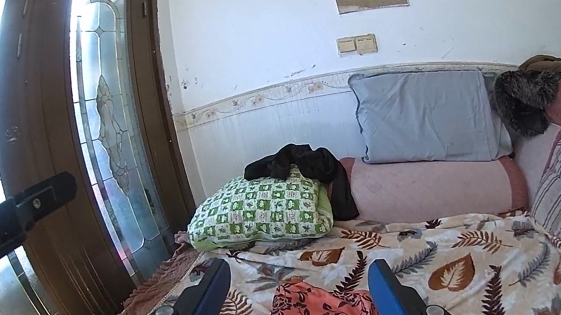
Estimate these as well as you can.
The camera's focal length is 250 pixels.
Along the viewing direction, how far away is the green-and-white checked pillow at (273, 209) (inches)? roughly 32.0 in
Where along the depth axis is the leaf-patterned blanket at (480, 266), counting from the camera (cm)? roughly 53.3 cm
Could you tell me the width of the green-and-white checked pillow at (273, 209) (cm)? roughly 22.1 cm
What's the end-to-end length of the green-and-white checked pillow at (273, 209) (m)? roughly 0.508 m
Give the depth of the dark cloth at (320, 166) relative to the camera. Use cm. roughly 92.1 cm
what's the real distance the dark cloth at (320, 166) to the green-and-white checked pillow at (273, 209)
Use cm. roughly 25.1 cm
